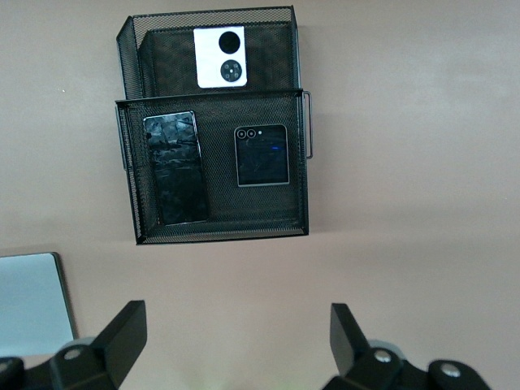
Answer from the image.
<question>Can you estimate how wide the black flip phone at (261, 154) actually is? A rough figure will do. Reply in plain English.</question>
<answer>About 70 millimetres.</answer>
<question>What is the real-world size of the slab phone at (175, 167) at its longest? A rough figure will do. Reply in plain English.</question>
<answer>153 millimetres, roughly.</answer>
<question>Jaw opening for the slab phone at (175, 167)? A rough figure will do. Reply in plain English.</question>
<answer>68 millimetres or so.</answer>
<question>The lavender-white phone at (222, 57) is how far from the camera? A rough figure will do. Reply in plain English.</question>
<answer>470 millimetres or so.</answer>
